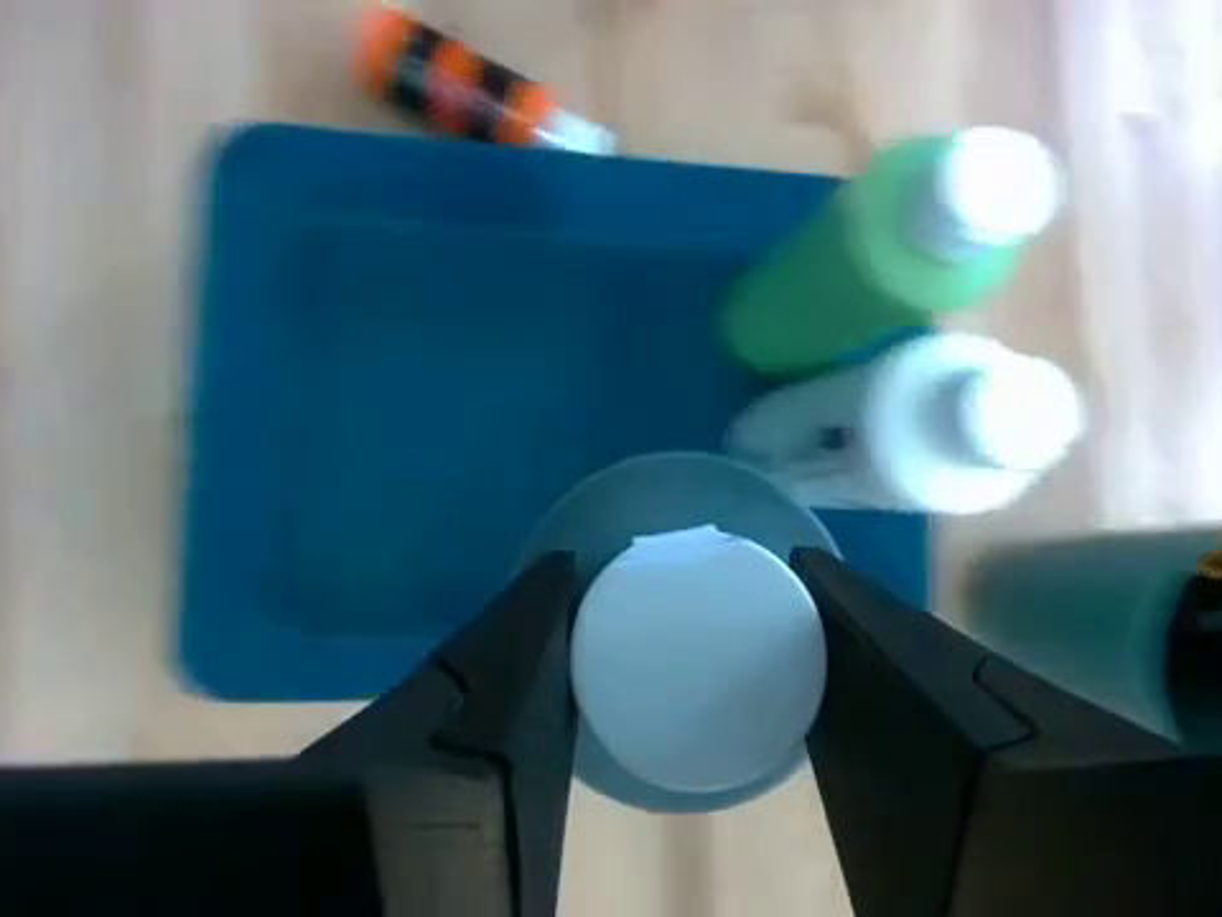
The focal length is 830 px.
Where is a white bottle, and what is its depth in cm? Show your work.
Pixel: (948, 419)
Opposite edges: (899, 510), (909, 340)
Size in the image = sqrt((909 - 899)^2 + (510 - 340)^2) = 170 px
Actual size ≈ 4.7 cm
Distance from the camera = focal length * actual size / size in the image = 830 * 4.7 / 170 = 22.9 cm
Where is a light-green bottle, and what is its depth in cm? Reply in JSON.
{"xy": [894, 243], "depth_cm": 21.9}
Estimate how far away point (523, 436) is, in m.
0.34
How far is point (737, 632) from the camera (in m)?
0.09
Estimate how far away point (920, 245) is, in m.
0.21
